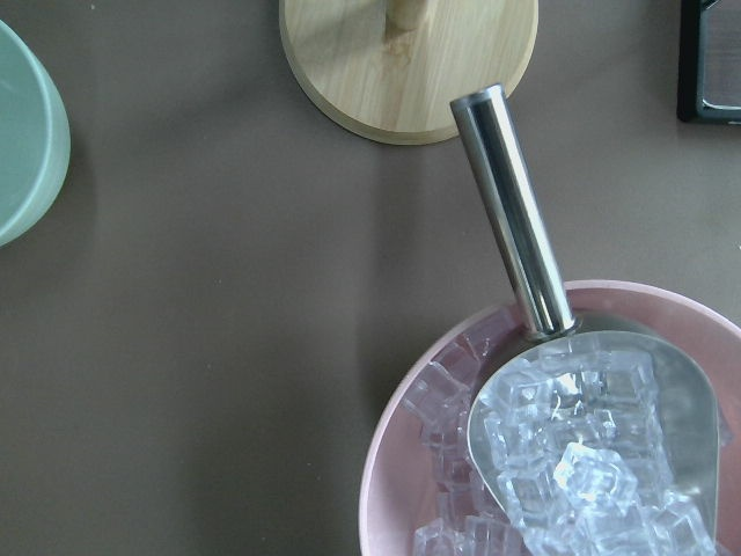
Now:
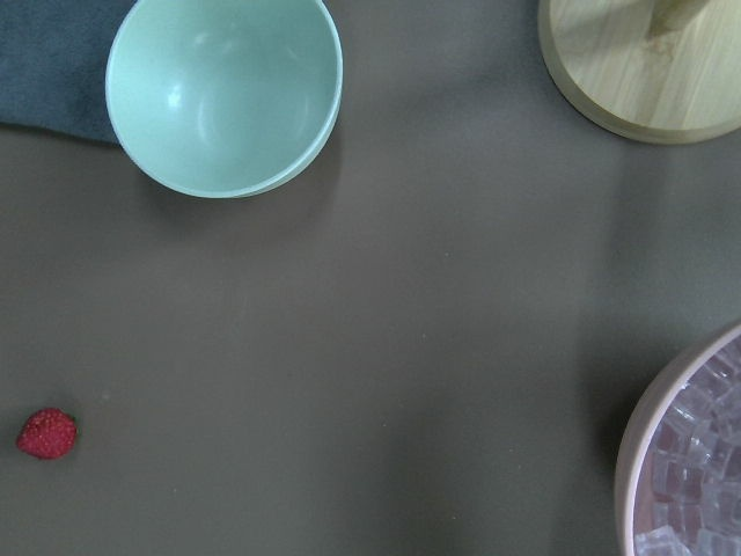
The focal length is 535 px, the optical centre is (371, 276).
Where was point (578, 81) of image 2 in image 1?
[322, 91]
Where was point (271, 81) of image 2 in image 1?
[6, 118]
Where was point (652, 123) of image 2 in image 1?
[397, 127]
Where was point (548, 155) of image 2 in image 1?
[307, 167]
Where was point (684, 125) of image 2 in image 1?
[428, 126]
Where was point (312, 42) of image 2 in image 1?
[27, 77]
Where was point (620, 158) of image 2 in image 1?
[376, 163]
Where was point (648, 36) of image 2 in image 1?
[385, 38]
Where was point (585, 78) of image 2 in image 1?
[328, 87]
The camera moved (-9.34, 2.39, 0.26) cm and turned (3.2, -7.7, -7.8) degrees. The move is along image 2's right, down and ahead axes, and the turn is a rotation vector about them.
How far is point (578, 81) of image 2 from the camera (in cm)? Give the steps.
Same point in image 1: (322, 91)
Lens distortion: small
Corrected for the turn = (322, 91) rotated by (-3.2, 7.7, 7.8) degrees = (417, 124)
Shift in x = 417 - 578 = -161 px
Pixels from centre = 417 - 371 = 46 px
Depth = (focal length · move right - pixels from centre · move ahead) / shift = (535 · (-9.34) - 46 · 0.26) / (-161) = (-4996.9 - 11.96) / (-161) = -5008.86 / (-161) = 31.1 cm
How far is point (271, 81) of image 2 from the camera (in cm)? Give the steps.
Same point in image 1: (6, 118)
Lens distortion: small
Corrected for the turn = (6, 118) rotated by (-3.2, 7.7, 7.8) degrees = (128, 121)
Shift in x = 128 - 271 = -143 px
Pixels from centre = 128 - 371 = -243 px
Depth = (focal length · move right - pixels from centre · move ahead) / shift = (535 · (-9.34) - (-243) · 0.26) / (-143) = (-4996.9 - (-63.18)) / (-143) = -4933.72 / (-143) = 34.5 cm
